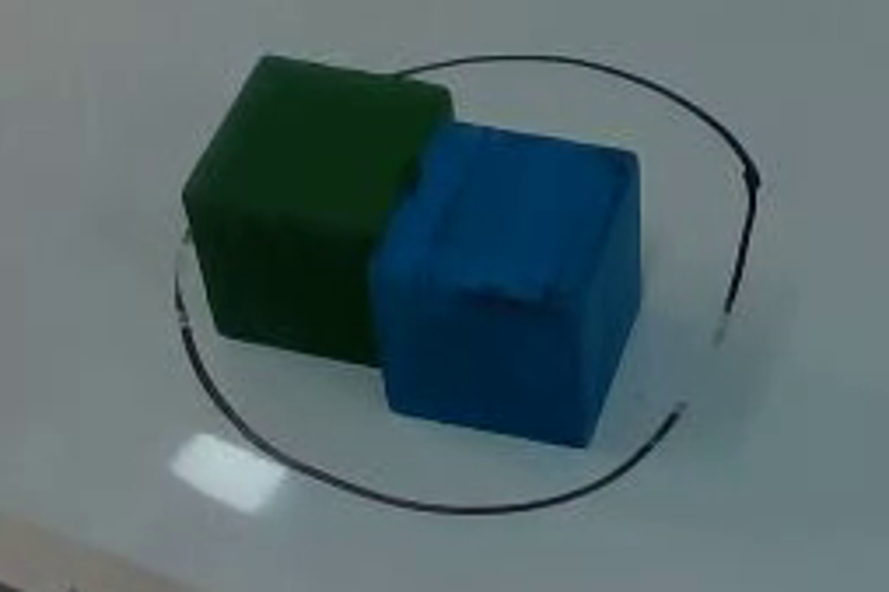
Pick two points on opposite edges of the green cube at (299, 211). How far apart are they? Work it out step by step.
Real size ≈ 6.7 cm
Edge pixels: (260, 342), (342, 71)
Apparent size = √((342 − 260)² + (342 − 71)²) = 283 px
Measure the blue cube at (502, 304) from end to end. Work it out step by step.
Real size ≈ 6.7 cm
Edge pixels: (479, 426), (534, 136)
Apparent size = √((534 − 479)² + (426 − 136)²) = 295 px
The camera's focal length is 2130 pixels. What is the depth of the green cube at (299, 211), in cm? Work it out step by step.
Depth = focal length × real size ÷ apparent size = 2130 × 6.7 ÷ 283 = 50.4 cm
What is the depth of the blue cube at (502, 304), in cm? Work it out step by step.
Depth = focal length × real size ÷ apparent size = 2130 × 6.7 ÷ 295 = 48.4 cm
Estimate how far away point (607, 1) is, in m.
0.594
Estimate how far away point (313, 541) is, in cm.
47.4
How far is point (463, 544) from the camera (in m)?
0.471
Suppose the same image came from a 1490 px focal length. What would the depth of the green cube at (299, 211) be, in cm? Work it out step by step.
Depth = focal length × real size ÷ apparent size = 1490 × 6.7 ÷ 283 = 35.3 cm
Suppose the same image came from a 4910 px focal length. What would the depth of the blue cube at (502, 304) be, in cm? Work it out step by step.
Depth = focal length × real size ÷ apparent size = 4910 × 6.7 ÷ 295 = 111.5 cm
